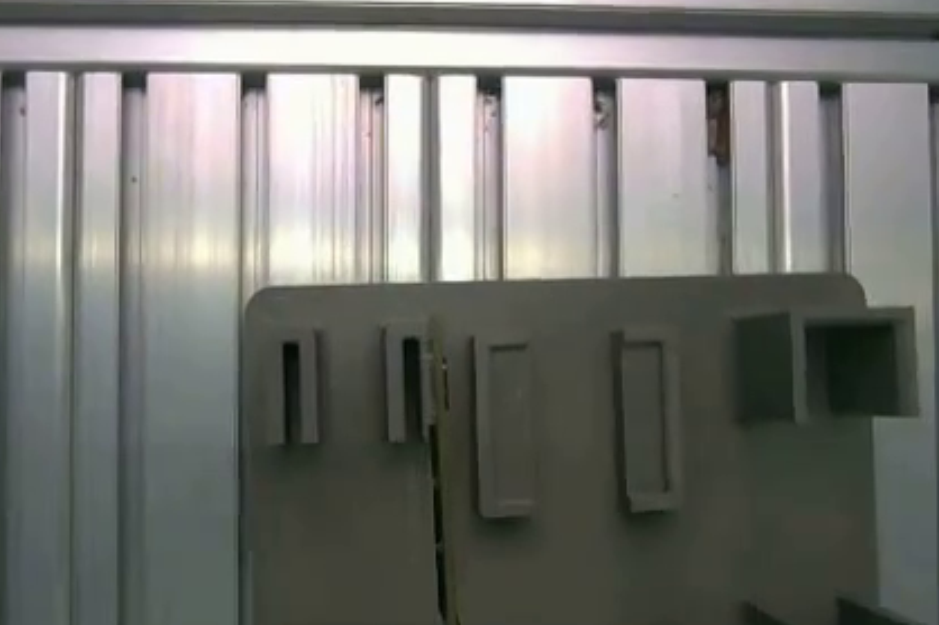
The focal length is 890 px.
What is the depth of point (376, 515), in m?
0.286
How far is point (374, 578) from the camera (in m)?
0.286
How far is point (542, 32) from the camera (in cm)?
30.3
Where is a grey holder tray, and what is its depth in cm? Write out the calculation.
Location: (663, 520)
Endpoints: (246, 558), (875, 544)
Apparent size = √((875 - 246)² + (558 - 544)²) = 629 px
Actual size ≈ 20.7 cm
Depth = focal length · actual size / apparent size = 890 · 20.7 / 629 = 29.3 cm
